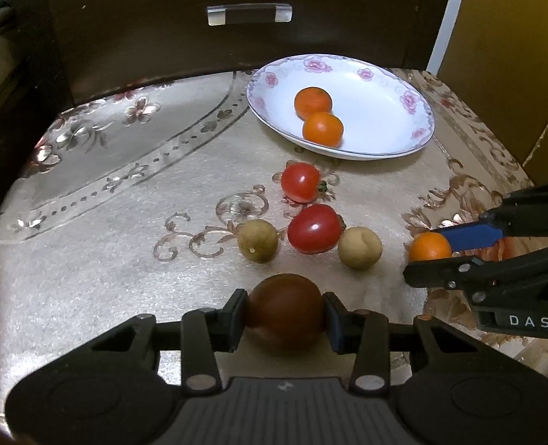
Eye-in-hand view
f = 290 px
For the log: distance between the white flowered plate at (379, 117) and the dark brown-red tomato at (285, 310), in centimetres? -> about 23.1 centimetres
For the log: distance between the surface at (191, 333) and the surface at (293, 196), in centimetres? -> about 13.5 centimetres
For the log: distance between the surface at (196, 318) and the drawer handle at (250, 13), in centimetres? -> about 29.0 centimetres
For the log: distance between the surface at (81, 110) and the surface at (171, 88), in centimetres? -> about 11.6 centimetres
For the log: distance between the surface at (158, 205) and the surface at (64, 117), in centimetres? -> about 21.1 centimetres
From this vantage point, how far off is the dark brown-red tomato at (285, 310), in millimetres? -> about 120 millimetres
